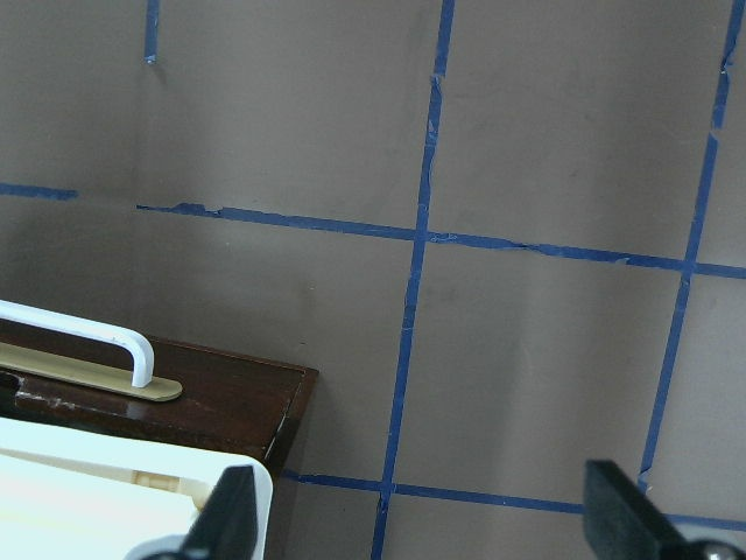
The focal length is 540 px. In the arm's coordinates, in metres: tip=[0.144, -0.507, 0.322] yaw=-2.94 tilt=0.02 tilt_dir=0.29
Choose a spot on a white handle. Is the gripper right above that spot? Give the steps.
White handle: pixel (122, 337)
Where the gripper would land: (398, 310)
Offset right in the image ≈ -0.167 m
Offset up in the image ≈ 0.013 m (measured parallel to the ground, though from here the point appears below the landing spot)
Image right, in the arm's axes = (cos(yaw), sin(yaw)) = (cos(-2.94), sin(-2.94)) = (-0.980, -0.200)
Image up, in the arm's axes = (-sin(yaw), cos(yaw)) = (0.200, -0.980)
Move = offset right · image right + offset up · image up = -0.167 · (-0.980, -0.200) + 0.013 · (0.200, -0.980) = (0.166, 0.021) m
Goal = tip + move = (0.144, -0.507) + (0.166, 0.021) = (0.310, -0.486) m
Distance to move = √(0.166² + 0.021²) = 0.167 m
Lined up (within 0.02 m)? 0.167 ≥ 0.02, so no
